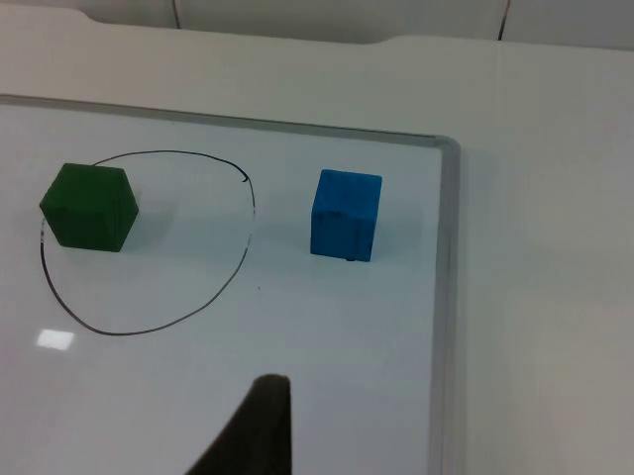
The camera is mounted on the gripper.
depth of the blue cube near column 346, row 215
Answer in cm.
46 centimeters.
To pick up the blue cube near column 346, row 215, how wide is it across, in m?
0.05 meters.
